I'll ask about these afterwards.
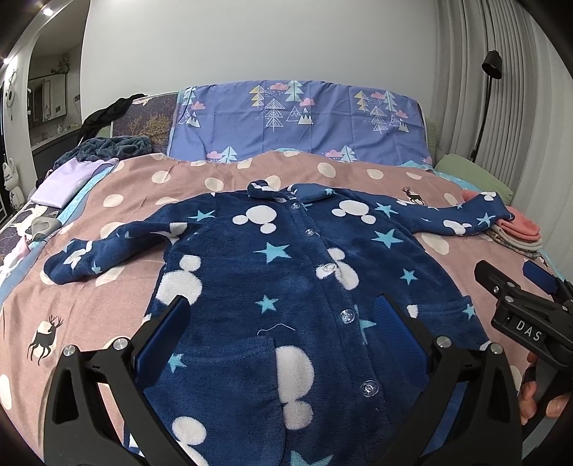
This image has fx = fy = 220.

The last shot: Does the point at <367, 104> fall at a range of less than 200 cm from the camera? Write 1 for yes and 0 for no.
1
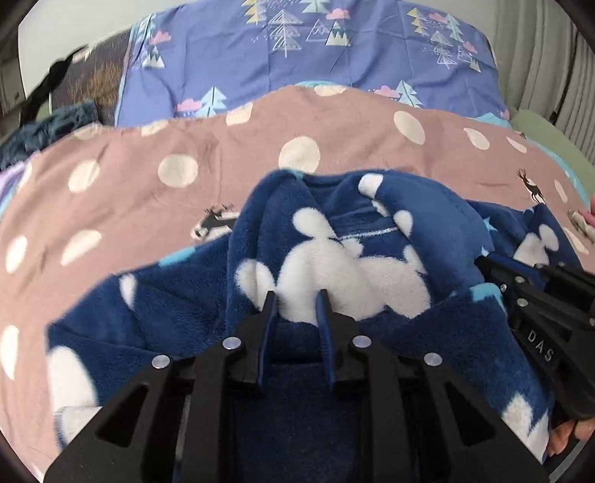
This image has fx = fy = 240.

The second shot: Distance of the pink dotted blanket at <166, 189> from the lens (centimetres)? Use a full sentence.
The distance from the camera to the pink dotted blanket at <166, 189> is 30.6 cm.
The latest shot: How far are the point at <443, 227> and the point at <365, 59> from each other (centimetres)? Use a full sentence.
Measured in 3D, the distance from the point at <443, 227> to the point at <365, 59> is 70.7 cm.
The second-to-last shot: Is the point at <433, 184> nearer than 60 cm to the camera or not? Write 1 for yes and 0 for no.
0
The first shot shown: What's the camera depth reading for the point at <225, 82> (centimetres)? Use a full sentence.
The picture puts the point at <225, 82> at a depth of 104.2 cm.
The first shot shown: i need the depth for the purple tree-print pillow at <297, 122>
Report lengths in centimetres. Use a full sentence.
From where the picture was taken, the purple tree-print pillow at <297, 122> is about 103.7 cm away.
